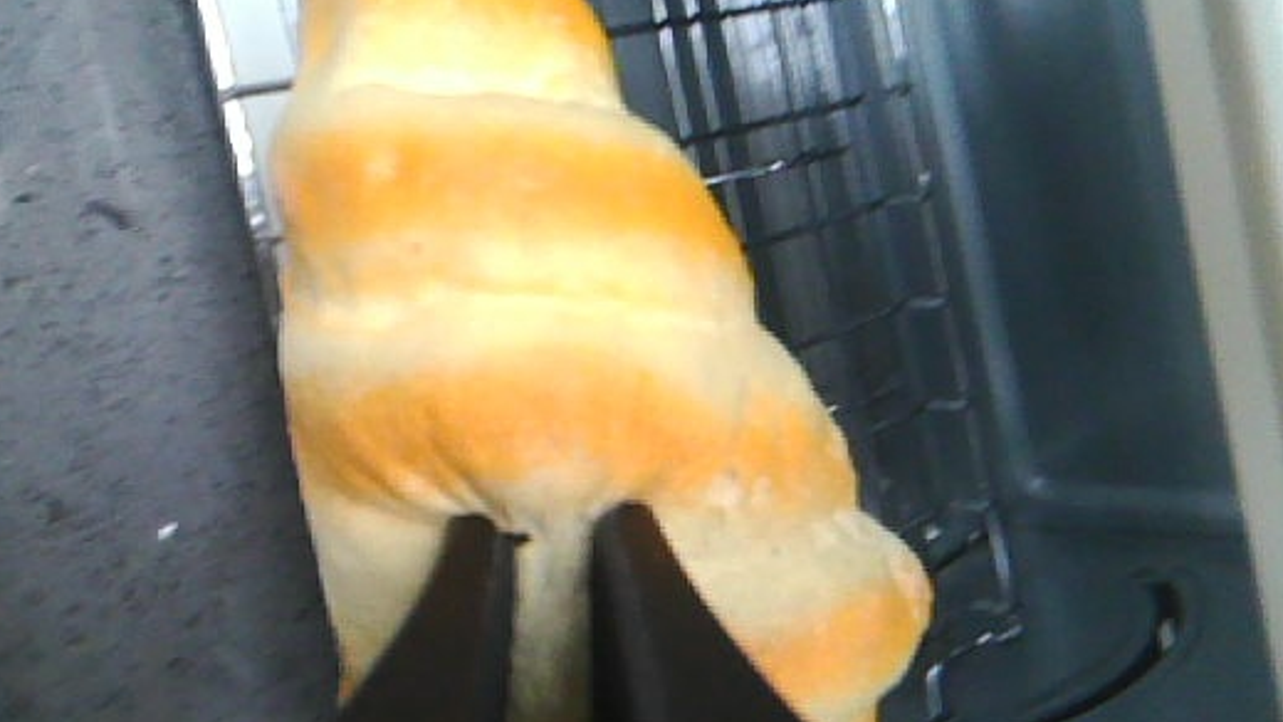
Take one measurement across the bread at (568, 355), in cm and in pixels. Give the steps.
Physical size ≈ 5.7 cm
Opposite edges: (304, 505), (746, 256)
Size in pixels = √((746 - 304)² + (505 - 256)²) = 507 px
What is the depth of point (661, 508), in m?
0.117
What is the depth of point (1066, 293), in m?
0.390
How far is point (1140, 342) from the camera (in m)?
0.380
